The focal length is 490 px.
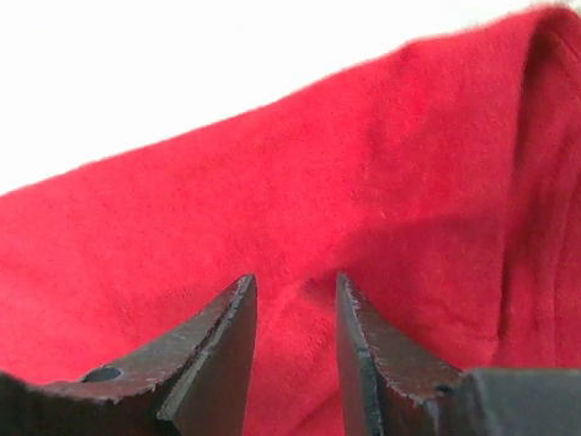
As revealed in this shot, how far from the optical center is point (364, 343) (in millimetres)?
91

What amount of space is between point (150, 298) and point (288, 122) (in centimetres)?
11.8

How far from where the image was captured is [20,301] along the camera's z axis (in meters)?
0.288

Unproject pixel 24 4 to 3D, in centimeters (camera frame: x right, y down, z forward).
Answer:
(-12.9, -10.3, 24.0)

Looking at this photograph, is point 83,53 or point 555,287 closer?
point 555,287

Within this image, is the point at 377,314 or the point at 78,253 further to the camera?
the point at 78,253

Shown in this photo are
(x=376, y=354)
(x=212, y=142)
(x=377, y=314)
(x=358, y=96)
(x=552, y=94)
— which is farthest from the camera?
(x=212, y=142)

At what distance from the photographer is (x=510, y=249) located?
168 millimetres

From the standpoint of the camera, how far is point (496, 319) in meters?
0.170

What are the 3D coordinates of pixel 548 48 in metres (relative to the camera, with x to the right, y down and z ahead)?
(0.079, -0.052, 0.145)

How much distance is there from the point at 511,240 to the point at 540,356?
4.7 centimetres

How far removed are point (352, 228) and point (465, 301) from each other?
1.96 inches

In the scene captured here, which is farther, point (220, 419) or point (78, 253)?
point (78, 253)

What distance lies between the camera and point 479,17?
6.41 inches

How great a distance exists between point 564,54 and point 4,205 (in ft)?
0.914

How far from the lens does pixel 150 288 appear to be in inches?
9.65

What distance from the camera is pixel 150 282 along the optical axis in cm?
24.4

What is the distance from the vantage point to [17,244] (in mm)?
276

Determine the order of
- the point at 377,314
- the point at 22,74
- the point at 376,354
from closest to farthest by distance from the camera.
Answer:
the point at 376,354 < the point at 377,314 < the point at 22,74

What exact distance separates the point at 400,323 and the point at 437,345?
1.6 cm

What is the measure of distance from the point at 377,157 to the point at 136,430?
14.3 centimetres

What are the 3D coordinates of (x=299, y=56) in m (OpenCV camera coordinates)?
(0.004, -0.063, 0.191)

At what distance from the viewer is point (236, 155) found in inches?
8.11
